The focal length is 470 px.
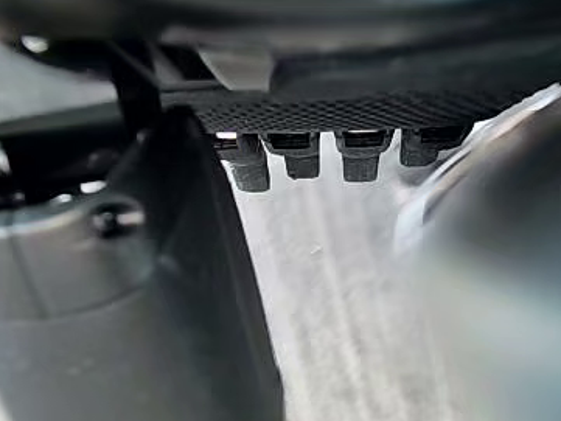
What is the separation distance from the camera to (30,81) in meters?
0.06

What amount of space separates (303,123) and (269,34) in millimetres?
32

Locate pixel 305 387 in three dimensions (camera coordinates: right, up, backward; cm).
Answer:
(3.5, -25.8, -65.5)

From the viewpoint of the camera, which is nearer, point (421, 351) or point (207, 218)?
point (207, 218)

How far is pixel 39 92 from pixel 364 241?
0.57 metres

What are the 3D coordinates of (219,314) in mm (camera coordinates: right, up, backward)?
(-8, -13, -59)

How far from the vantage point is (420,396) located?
62.5 cm

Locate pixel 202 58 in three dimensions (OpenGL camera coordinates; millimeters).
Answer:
(-9, 19, -62)

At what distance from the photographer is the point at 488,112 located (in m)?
0.08

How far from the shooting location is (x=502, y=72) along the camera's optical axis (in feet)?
0.20

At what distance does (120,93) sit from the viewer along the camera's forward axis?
5.8 cm

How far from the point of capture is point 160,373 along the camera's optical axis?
5.2cm

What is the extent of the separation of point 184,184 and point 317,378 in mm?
643

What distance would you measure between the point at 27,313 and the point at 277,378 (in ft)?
0.14

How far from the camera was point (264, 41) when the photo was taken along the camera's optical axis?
0.186 ft

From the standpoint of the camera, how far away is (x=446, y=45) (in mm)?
56

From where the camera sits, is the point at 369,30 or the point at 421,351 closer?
the point at 369,30

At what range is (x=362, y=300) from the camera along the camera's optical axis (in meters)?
0.62

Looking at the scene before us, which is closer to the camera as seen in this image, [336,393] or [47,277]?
[47,277]

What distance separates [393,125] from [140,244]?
5.4 cm

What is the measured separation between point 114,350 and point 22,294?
0.01 metres
